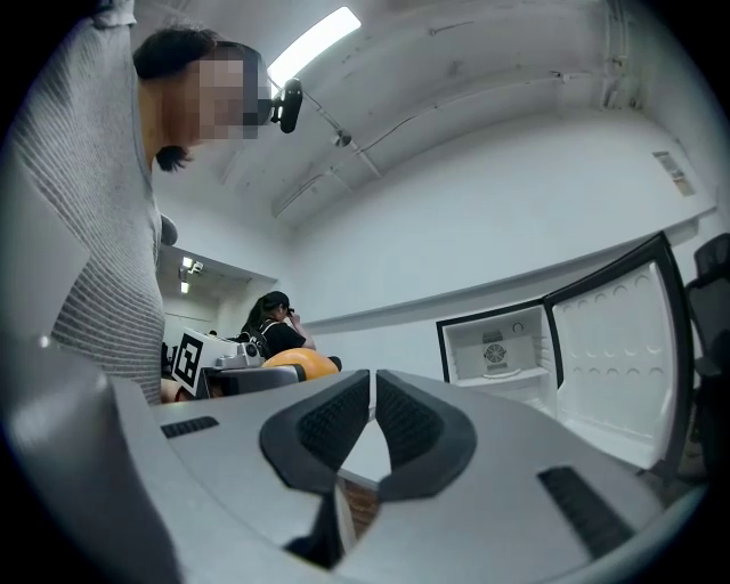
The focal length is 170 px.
Prompt: How far into the scene is pixel (387, 366), counting from the camera?
Response: Relative to the camera, pixel (387, 366) sits at a depth of 1.44 m.

Prompt: How much farther off is pixel (210, 238) than pixel (428, 298)?
Response: The depth of pixel (210, 238) minus the depth of pixel (428, 298) comes out to 0.33 m.

Prompt: How far into the scene is pixel (234, 185), counting from the camera?
Response: The range from the camera to pixel (234, 185) is 1.85 m.

Prompt: Give me the range from the camera to pixel (477, 195).
Response: From the viewpoint of this photo, pixel (477, 195) is 1.19 m away.

Prompt: What's the camera depth reading for pixel (463, 345)?
Response: The z-distance from the camera to pixel (463, 345) is 0.73 m.

